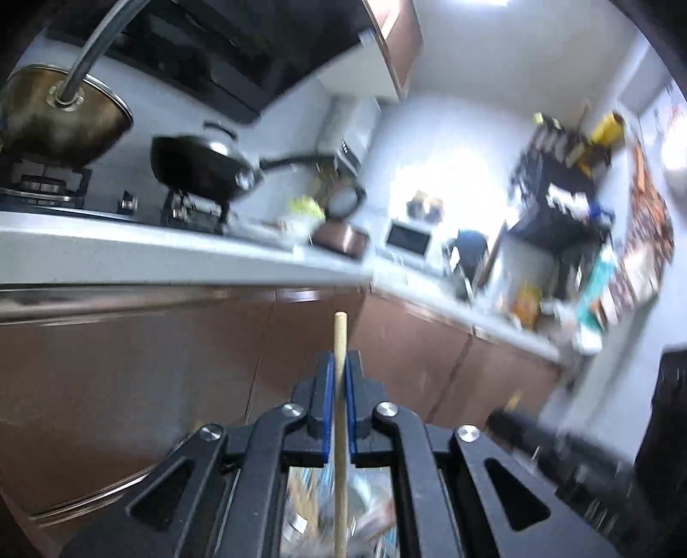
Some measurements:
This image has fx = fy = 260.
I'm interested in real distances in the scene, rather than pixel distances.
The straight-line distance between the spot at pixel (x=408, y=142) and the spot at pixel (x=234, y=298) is 1611 millimetres.
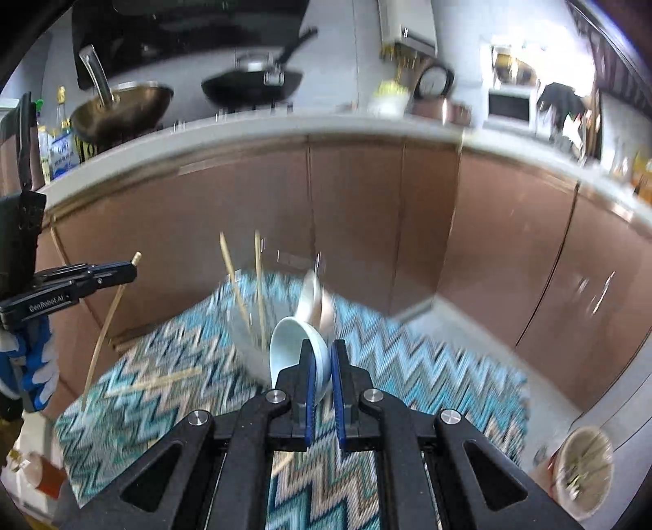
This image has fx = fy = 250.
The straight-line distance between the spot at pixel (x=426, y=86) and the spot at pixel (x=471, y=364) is 1393 millimetres.
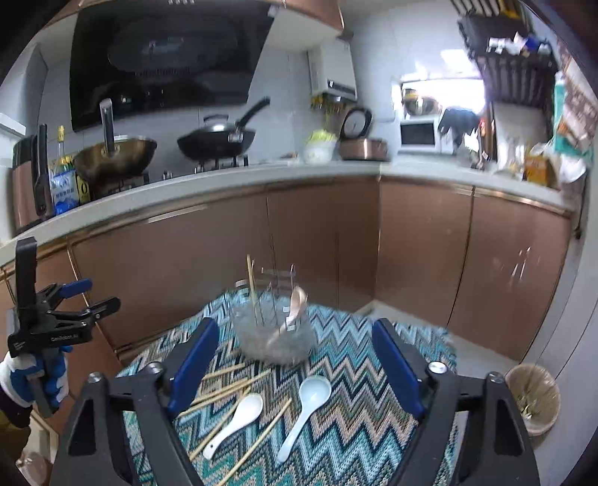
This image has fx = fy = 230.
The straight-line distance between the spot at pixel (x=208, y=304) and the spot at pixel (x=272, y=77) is 1324 millimetres.
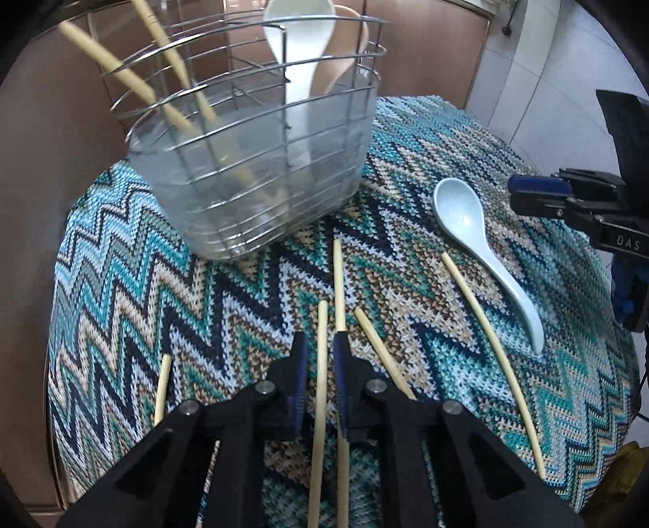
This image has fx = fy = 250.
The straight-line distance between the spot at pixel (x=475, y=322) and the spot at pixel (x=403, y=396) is 96 millimetres.
